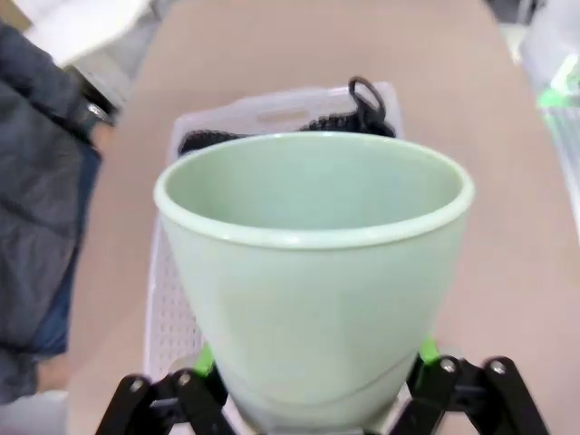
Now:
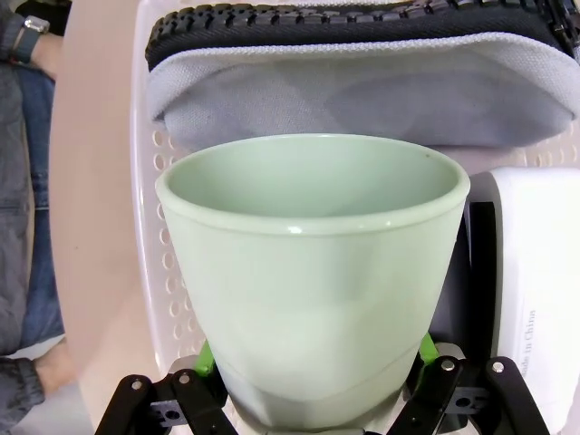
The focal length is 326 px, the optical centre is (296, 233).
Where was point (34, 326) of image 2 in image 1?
[45, 333]
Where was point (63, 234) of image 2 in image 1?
[92, 265]
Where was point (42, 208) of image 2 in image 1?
[78, 245]
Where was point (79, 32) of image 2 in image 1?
[127, 129]
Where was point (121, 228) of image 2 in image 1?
[138, 263]
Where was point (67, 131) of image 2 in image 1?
[110, 196]
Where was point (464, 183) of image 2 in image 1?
on the gripper
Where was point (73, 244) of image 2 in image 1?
[98, 272]
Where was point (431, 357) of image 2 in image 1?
on the gripper
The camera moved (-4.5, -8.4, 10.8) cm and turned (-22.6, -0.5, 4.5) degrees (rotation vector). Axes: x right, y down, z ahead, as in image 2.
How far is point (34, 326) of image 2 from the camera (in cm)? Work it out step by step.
In image 1: (45, 333)
Lens distortion: too large to triangulate
Depth by eye ≈ 27.2 cm
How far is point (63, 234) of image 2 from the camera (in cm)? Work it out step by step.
In image 1: (92, 265)
Lens distortion: too large to triangulate
Depth by eye ≈ 25.3 cm
